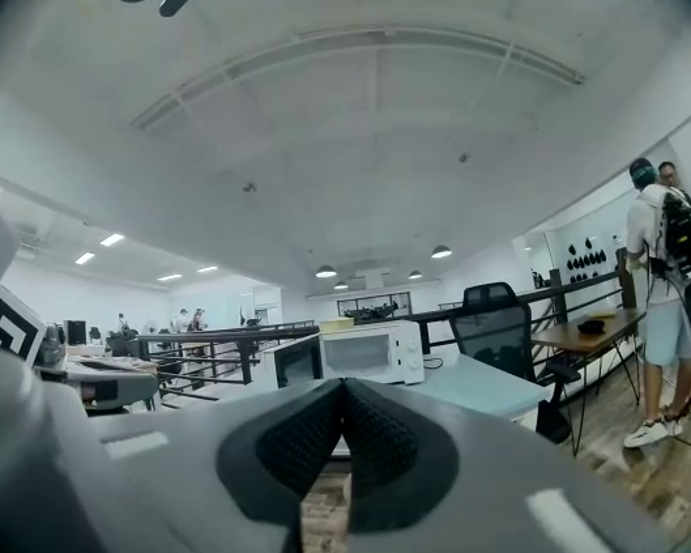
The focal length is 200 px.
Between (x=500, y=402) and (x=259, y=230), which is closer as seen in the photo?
(x=500, y=402)

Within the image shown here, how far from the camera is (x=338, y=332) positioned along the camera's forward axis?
0.91 m

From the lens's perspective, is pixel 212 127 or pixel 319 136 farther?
pixel 319 136

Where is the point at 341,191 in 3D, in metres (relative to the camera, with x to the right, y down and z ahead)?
(-0.077, -1.682, 3.756)

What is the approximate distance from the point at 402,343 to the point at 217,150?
3392 mm

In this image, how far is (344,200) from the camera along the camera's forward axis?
4.00 metres

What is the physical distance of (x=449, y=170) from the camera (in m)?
3.31

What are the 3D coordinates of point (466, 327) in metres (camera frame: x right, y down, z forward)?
(0.798, 0.332, 1.159)

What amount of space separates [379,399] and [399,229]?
17.398ft

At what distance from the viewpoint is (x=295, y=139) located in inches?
101.91

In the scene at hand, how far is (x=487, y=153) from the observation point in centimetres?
287.0

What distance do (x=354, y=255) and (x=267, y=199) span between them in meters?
3.20

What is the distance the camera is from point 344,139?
8.897 ft

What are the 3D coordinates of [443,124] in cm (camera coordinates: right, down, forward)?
(151.1, -235.5, 246.0)

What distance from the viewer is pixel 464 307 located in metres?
1.24

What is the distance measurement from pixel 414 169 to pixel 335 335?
3.57 meters

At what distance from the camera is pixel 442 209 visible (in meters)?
4.34

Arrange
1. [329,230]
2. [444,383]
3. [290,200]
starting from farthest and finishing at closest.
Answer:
[329,230] > [290,200] > [444,383]

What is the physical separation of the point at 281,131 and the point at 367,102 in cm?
126.1

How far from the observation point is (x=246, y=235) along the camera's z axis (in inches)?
156.83

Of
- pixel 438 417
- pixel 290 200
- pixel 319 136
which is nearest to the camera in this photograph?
pixel 438 417

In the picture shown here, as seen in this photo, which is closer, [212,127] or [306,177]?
[212,127]

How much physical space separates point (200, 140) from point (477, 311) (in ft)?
12.25
